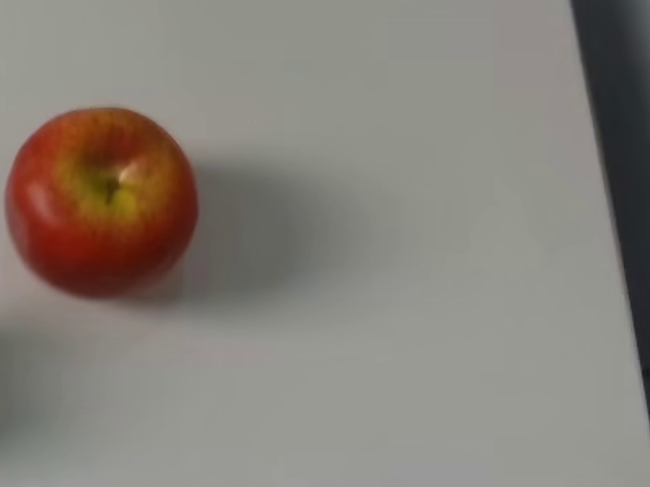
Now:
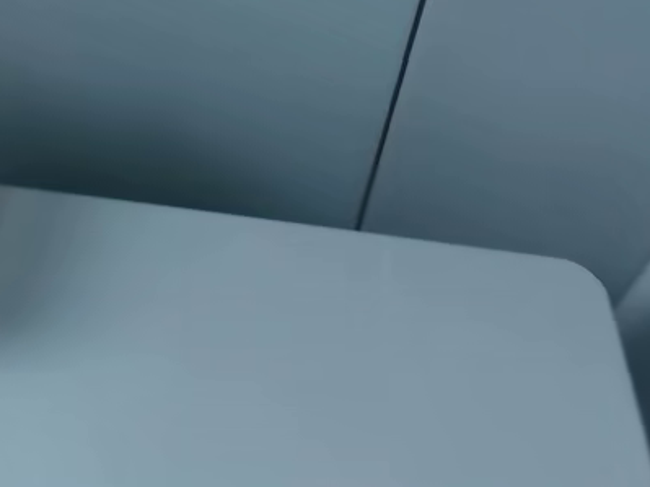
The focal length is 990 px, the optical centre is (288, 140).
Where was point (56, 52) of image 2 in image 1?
out of view
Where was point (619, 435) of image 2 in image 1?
out of view
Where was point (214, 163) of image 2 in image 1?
out of view
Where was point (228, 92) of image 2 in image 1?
out of view
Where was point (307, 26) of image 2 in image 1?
out of view
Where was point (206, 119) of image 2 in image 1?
out of view
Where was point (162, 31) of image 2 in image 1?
out of view
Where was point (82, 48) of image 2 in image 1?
out of view
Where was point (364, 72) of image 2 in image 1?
out of view
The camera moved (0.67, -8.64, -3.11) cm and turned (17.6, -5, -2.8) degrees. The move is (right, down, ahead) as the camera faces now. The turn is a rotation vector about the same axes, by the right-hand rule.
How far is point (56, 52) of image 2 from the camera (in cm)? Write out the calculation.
In image 1: out of view, so can't triangulate
Depth ≈ 69.9 cm
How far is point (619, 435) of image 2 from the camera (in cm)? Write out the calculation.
In image 1: out of view, so can't triangulate
Depth ≈ 60.1 cm
